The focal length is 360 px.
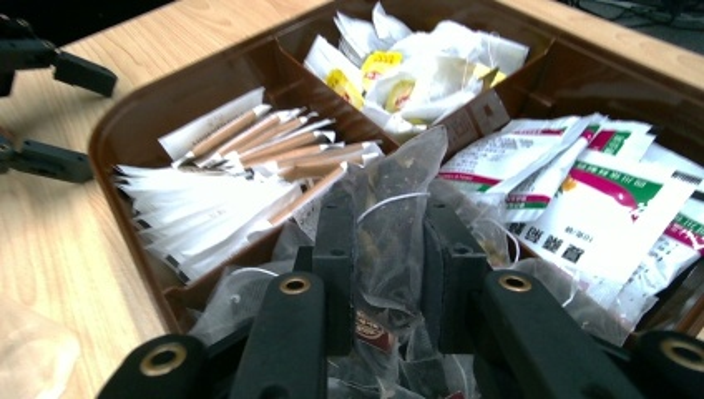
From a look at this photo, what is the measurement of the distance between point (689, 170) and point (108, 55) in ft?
1.478

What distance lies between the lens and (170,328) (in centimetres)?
12.0

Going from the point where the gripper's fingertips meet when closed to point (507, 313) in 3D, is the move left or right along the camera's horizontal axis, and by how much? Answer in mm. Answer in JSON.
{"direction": "right", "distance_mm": 18}

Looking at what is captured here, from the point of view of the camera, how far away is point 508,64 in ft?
0.765

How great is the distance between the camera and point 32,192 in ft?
0.822

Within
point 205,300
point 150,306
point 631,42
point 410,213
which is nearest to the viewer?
point 410,213

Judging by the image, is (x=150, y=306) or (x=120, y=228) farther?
(x=150, y=306)

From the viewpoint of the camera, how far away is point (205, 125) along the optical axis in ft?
0.698

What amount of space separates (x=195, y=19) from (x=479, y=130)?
315 mm

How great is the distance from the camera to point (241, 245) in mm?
157

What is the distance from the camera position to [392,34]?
256 millimetres

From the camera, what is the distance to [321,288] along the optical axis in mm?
69

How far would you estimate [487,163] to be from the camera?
0.191m

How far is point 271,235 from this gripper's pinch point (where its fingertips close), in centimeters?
6.3

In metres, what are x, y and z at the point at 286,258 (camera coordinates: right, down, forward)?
(-0.028, 0.025, 0.155)

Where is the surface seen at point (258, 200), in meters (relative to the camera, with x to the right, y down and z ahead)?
(-0.042, 0.000, 0.165)

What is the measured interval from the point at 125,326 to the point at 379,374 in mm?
152

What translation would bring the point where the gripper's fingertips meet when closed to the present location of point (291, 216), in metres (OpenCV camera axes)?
(-0.035, -0.001, 0.049)

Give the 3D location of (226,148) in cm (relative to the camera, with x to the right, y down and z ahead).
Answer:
(-7.3, -3.1, 21.2)

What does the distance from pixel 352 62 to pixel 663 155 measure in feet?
0.618

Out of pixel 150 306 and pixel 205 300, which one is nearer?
pixel 205 300

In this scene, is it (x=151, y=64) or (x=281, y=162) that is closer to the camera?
(x=281, y=162)

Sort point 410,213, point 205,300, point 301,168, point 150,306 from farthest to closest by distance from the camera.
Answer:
point 150,306 > point 301,168 > point 205,300 > point 410,213

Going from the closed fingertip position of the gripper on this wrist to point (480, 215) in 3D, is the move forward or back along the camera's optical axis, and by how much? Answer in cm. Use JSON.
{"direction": "forward", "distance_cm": 3.1}

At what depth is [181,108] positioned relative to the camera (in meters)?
0.220

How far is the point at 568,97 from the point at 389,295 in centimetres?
20.5

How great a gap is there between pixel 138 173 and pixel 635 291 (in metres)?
0.235
